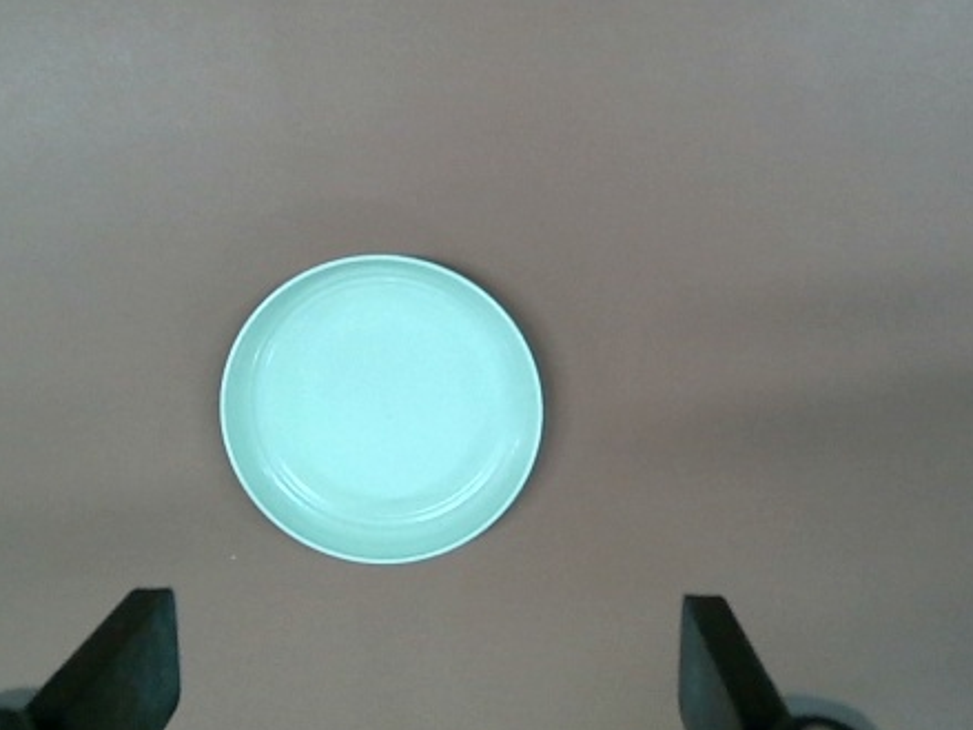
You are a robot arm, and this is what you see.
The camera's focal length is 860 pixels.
Looking down the gripper's axis, the fingertips are behind the pale green plate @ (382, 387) by three hundred eighty-two millimetres.
Centering the tool tip on the pale green plate calls for a sideways translation of fifty-six millimetres left.
